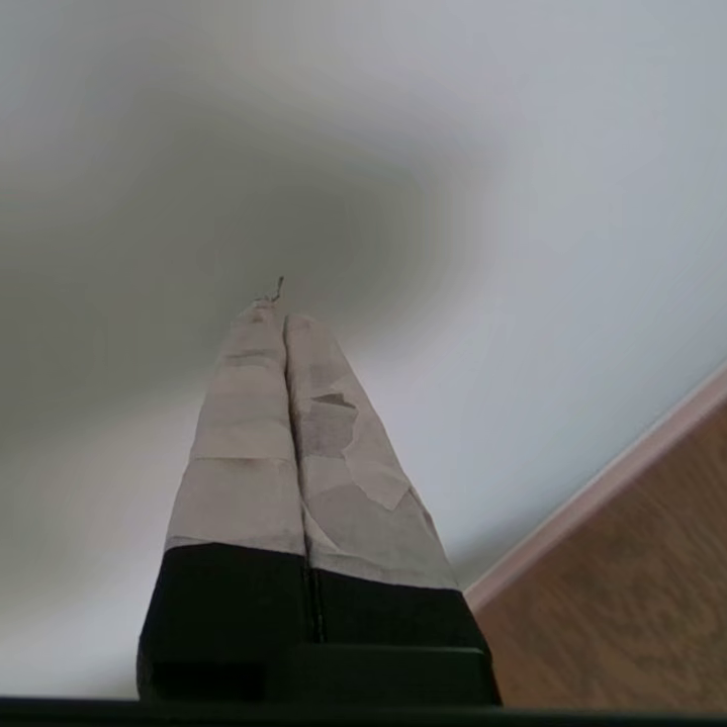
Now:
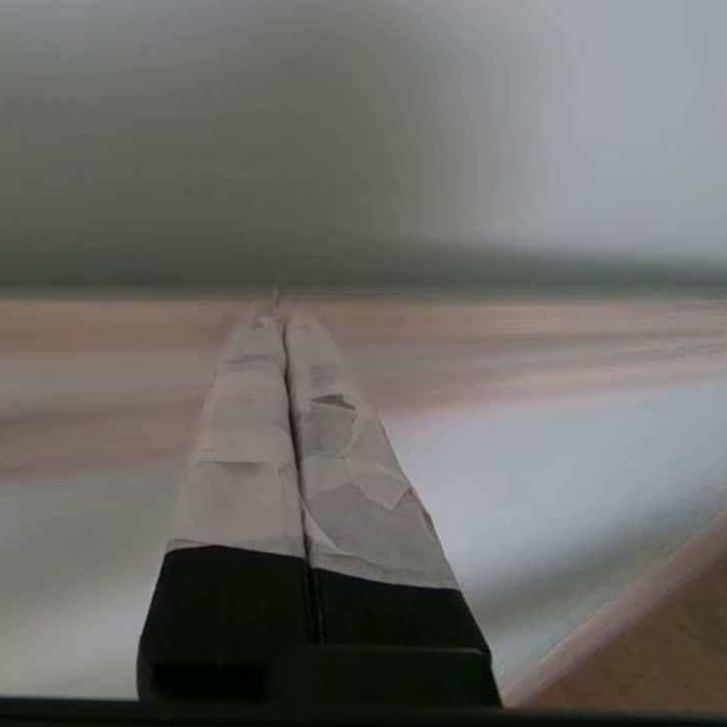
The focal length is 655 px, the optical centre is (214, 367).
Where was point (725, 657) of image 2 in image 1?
[527, 663]
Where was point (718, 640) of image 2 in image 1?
[522, 649]
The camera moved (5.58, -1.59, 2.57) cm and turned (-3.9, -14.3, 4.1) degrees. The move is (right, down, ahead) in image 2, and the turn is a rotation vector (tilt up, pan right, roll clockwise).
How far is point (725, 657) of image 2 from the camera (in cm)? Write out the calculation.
In image 1: (527, 663)
Lens distortion: too large to triangulate
Depth: about 53.9 cm
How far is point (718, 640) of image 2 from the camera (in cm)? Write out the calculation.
In image 1: (522, 649)
Lens distortion: too large to triangulate
Depth: about 54.3 cm
